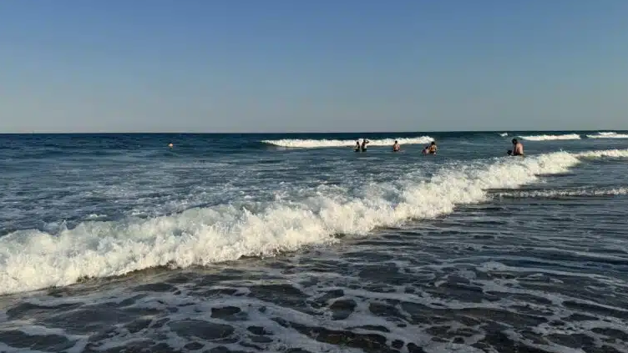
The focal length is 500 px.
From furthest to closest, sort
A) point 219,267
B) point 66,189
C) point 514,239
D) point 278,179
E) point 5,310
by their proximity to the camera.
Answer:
point 278,179 > point 66,189 > point 514,239 > point 219,267 > point 5,310

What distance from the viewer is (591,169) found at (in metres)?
25.9

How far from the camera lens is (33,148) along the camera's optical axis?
48.9m

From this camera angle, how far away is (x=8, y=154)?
37.9 metres

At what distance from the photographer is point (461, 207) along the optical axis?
13941mm

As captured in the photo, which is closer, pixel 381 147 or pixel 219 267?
pixel 219 267

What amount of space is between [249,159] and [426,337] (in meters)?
31.4

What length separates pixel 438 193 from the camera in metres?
15.1

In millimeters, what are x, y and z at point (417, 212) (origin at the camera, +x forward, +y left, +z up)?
(12554, -2574, -897)

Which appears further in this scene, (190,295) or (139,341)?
(190,295)

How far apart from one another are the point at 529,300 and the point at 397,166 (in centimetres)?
2129

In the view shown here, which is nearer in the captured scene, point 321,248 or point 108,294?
point 108,294

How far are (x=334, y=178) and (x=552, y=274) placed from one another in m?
13.5

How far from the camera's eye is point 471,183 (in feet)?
58.4

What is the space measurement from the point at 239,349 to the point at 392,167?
2237 centimetres

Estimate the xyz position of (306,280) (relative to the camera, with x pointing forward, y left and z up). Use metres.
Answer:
(6.88, 0.10, -1.43)

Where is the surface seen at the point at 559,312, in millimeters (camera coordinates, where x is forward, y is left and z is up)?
(5497, -2685, -1487)

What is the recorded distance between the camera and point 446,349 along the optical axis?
4560 mm

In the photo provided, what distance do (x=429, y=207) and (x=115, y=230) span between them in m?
7.78

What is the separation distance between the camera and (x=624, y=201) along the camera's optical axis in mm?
13984

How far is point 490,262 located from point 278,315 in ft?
12.3

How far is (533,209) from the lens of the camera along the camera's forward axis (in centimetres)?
1316

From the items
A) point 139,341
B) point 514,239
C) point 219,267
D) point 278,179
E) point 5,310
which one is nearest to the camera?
point 139,341
